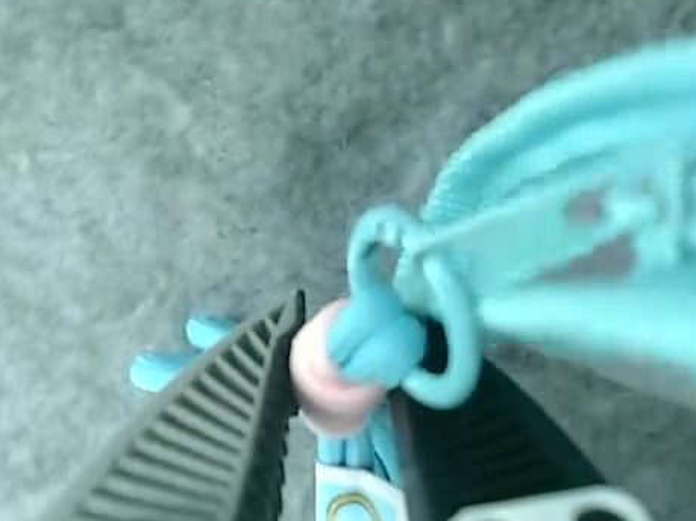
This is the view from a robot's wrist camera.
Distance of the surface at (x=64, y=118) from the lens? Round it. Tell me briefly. Maybe 15 centimeters.
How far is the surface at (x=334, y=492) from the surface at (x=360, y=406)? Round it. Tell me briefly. 3 centimeters
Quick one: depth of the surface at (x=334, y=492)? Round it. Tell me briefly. Estimated at 13 centimeters.
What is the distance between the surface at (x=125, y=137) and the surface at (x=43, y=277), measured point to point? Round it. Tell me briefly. About 4 centimeters, straight-line.
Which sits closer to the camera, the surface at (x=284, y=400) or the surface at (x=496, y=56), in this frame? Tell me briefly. It looks like the surface at (x=284, y=400) is nearer.
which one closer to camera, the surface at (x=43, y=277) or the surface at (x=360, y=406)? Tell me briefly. The surface at (x=360, y=406) sits closer.
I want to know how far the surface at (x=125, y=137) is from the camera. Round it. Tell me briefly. 15 centimeters, roughly.
